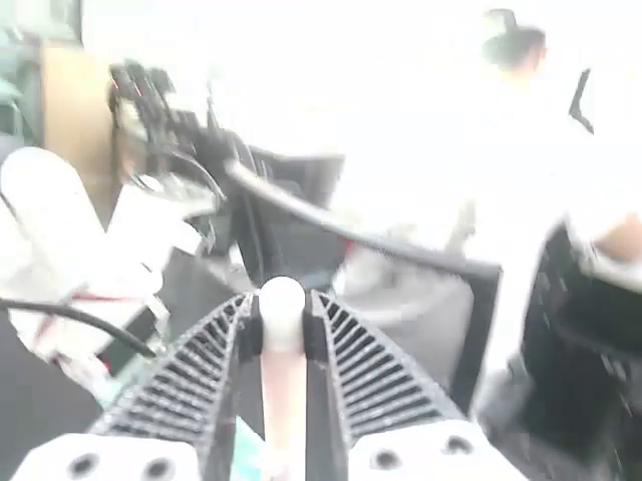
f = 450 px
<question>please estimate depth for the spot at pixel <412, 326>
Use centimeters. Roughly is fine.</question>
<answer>68 centimeters</answer>
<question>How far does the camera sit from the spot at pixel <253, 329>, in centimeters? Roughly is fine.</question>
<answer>12 centimeters</answer>
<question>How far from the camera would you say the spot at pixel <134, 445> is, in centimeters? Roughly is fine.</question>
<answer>7 centimeters</answer>
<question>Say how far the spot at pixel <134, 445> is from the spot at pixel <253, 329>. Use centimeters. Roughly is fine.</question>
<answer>5 centimeters</answer>
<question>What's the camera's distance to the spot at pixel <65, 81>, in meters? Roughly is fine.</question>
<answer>2.06 meters</answer>
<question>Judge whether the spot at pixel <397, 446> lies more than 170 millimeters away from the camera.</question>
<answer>no</answer>
